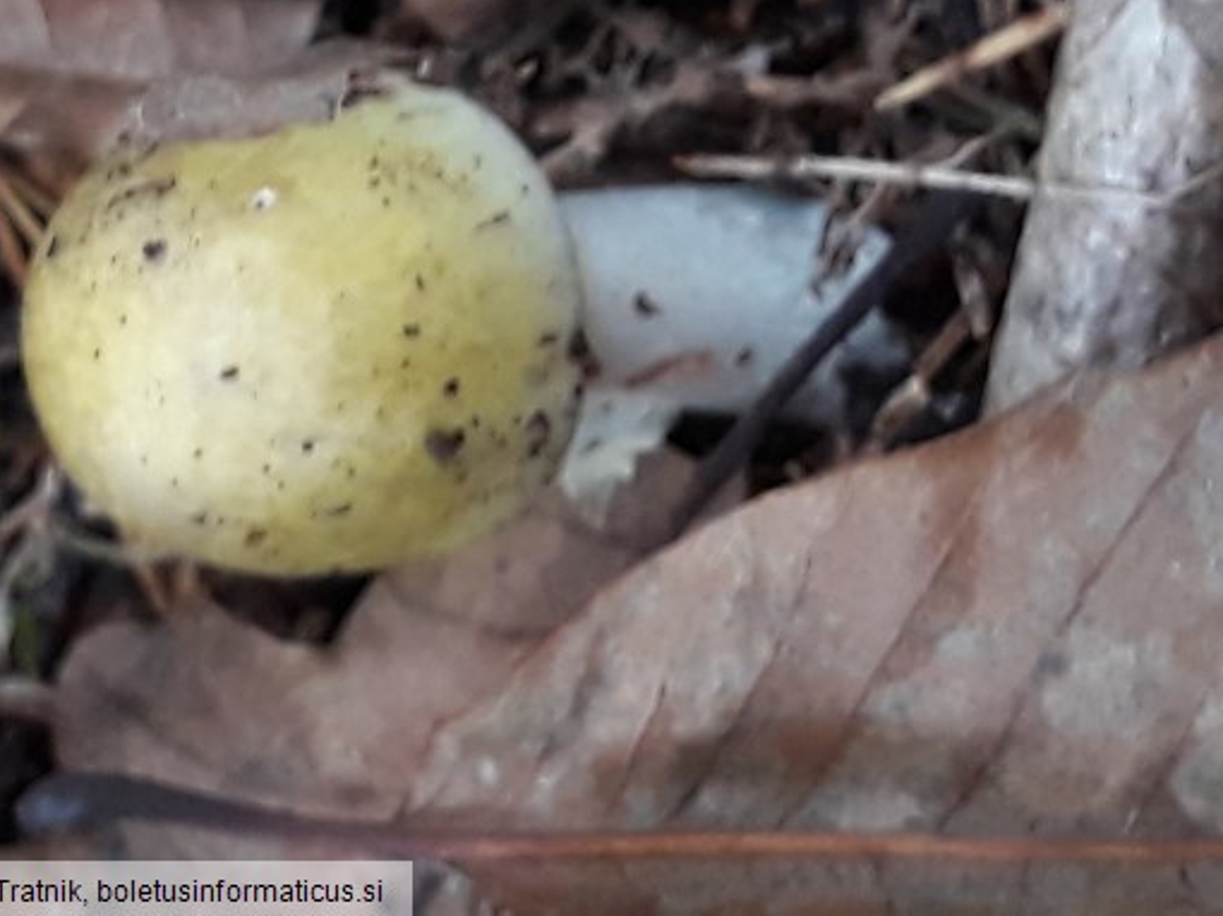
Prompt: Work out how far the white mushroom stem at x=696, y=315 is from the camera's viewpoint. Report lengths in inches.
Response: I'd estimate 8.2 in.

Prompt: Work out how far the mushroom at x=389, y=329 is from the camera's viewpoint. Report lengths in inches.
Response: I'd estimate 6.9 in.

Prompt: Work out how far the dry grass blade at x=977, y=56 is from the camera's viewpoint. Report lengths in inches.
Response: I'd estimate 7.9 in.

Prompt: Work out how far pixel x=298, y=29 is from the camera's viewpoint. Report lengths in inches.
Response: I'd estimate 8.1 in.

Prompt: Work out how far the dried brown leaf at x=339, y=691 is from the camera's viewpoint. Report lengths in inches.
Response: I'd estimate 8.0 in.

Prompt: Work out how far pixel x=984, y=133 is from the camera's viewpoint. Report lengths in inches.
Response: I'd estimate 7.9 in.

